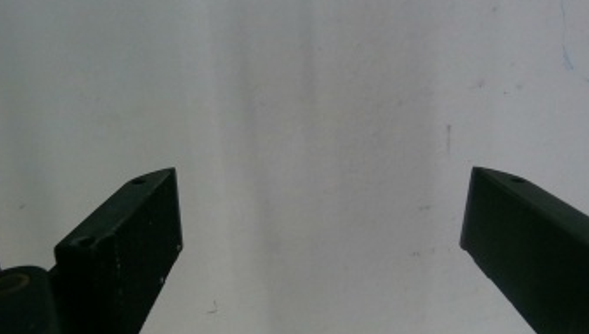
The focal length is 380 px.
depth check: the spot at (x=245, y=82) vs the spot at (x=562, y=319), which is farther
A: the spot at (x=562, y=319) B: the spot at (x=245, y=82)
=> B: the spot at (x=245, y=82)
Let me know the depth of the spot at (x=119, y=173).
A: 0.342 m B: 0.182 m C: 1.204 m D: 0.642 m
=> B: 0.182 m
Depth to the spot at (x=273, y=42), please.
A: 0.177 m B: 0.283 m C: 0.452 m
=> A: 0.177 m
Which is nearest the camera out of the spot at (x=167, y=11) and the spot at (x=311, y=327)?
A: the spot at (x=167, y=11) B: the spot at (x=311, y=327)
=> A: the spot at (x=167, y=11)
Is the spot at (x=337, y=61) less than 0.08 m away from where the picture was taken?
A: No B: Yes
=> A: No
